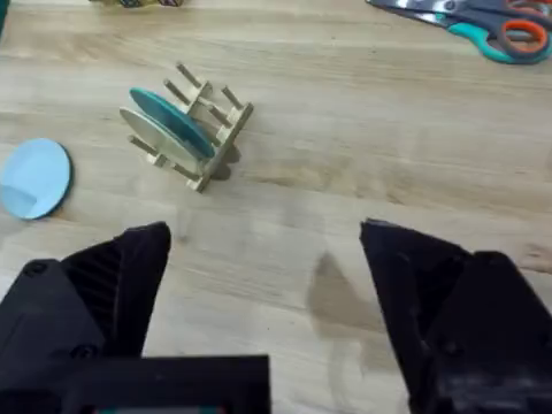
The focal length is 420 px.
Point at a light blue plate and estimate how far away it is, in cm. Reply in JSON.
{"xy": [36, 173], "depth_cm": 58.6}
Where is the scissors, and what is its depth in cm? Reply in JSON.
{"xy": [504, 17], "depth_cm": 44.6}
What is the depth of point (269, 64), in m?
0.53
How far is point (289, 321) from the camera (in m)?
0.46
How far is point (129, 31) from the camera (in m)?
0.60
